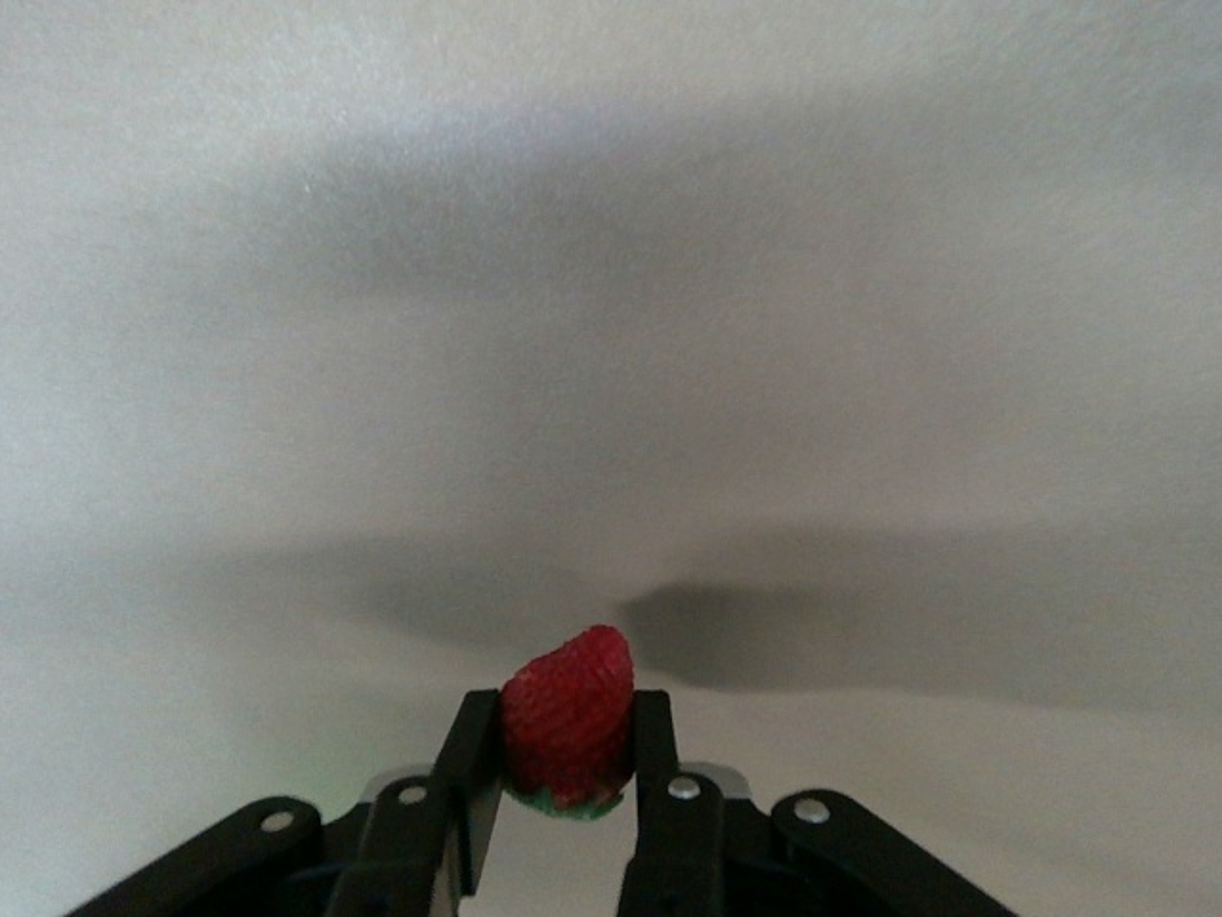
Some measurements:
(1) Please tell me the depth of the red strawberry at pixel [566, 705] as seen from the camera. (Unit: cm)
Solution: 14.2 cm
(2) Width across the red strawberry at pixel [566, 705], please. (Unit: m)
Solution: 0.025 m
